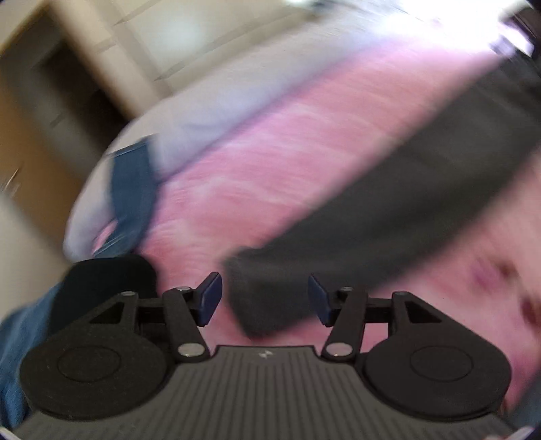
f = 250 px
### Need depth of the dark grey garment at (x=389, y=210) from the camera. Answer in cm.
approximately 25.7 centimetres

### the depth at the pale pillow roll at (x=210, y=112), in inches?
approximately 22.3 inches

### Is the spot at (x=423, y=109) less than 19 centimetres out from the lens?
no

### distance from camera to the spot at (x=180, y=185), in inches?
approximately 22.2 inches

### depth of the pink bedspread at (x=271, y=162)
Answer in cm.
approximately 44.6 centimetres

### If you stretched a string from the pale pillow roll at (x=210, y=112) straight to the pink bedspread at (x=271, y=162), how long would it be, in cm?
approximately 24.6 centimetres

